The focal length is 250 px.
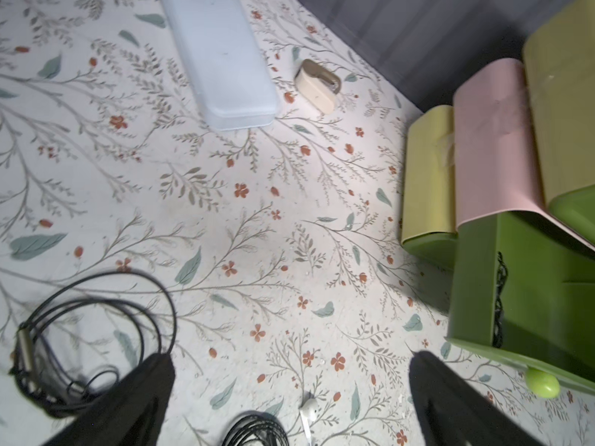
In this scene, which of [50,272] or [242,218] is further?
[242,218]

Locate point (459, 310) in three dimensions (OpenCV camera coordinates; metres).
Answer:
(0.148, 0.076, 0.236)

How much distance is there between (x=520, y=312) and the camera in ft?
0.98

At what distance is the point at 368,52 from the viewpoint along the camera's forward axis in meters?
0.46

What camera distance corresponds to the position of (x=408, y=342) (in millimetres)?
309

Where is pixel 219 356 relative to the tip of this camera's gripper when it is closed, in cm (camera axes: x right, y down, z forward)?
(-6.4, 5.8, 11.8)

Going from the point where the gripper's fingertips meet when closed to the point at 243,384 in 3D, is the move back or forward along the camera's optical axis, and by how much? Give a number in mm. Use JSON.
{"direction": "forward", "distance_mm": 121}

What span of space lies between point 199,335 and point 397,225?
0.926ft

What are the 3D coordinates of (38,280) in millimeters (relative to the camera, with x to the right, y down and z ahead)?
(-189, 39, 174)

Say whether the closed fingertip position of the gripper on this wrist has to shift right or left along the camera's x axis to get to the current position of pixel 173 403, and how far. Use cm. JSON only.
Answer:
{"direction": "left", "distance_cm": 9.3}

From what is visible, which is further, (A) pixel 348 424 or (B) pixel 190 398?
(A) pixel 348 424

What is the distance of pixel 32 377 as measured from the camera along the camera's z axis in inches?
6.05

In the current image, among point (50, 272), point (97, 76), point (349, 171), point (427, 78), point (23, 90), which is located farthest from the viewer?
point (427, 78)

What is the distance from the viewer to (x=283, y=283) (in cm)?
25.8

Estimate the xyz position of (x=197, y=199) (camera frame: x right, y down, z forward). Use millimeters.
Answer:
(-99, -21, 242)

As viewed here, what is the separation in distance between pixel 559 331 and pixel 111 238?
1.598ft

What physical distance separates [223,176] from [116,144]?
0.10 metres

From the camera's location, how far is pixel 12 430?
5.91 inches

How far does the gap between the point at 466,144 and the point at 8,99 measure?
442mm

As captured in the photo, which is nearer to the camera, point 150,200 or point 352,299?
point 150,200

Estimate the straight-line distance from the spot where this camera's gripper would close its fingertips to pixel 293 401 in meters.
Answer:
0.17

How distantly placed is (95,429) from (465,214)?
12.09 inches

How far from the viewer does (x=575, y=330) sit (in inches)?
11.89

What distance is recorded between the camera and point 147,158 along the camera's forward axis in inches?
9.09

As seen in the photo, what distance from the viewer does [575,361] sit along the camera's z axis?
0.961 ft

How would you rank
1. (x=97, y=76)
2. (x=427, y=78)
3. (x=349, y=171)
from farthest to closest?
(x=427, y=78)
(x=349, y=171)
(x=97, y=76)

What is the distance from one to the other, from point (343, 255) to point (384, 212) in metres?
0.10
